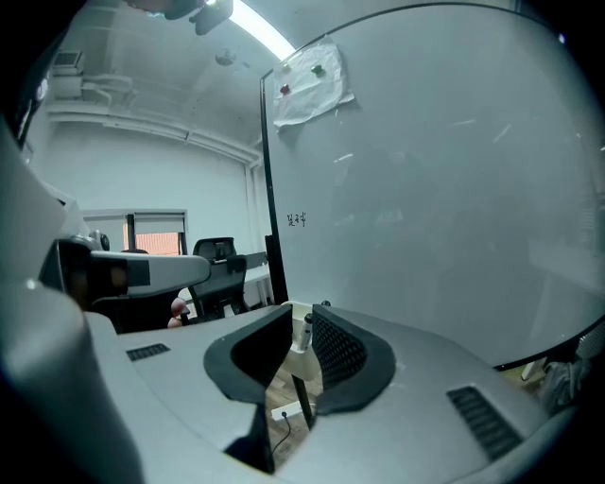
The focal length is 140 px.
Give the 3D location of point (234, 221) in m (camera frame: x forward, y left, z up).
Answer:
(2.387, 1.181, 0.278)

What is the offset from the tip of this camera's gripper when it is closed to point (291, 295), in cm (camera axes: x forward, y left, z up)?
(21.6, 1.7, -8.4)

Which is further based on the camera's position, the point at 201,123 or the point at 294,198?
the point at 201,123

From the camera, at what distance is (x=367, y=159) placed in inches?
7.93

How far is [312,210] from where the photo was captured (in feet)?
0.884

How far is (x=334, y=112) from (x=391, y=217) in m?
0.224

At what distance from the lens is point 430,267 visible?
163 mm

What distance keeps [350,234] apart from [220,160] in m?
2.887

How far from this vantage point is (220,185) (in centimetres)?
221.8

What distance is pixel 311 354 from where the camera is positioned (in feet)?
0.660

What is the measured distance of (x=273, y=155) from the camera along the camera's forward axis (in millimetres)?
319

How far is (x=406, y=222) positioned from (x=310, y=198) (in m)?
0.170

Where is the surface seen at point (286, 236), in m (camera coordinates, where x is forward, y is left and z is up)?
(0.314, 0.032, 0.001)

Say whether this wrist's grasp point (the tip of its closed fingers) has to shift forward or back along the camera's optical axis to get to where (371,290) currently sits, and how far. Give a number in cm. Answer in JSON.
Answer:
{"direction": "forward", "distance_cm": 11.0}

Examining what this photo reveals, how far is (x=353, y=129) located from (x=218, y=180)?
8.662ft

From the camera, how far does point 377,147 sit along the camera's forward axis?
189 millimetres

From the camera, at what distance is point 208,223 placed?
6.639ft

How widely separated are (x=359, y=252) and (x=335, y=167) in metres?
0.154

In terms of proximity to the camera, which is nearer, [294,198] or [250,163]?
[294,198]

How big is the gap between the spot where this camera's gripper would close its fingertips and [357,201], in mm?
186

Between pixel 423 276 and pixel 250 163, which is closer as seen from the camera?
pixel 423 276

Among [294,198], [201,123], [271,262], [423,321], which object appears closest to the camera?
[423,321]

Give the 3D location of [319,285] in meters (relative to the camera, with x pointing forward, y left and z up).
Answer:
(0.276, -0.035, -0.098)

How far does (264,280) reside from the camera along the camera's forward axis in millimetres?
2607

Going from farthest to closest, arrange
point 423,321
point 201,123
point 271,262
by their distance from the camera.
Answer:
point 201,123, point 271,262, point 423,321

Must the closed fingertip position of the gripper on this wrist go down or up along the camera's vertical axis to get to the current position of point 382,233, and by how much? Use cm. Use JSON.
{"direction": "up", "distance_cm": 5.8}

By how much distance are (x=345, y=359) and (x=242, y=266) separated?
1.205 meters
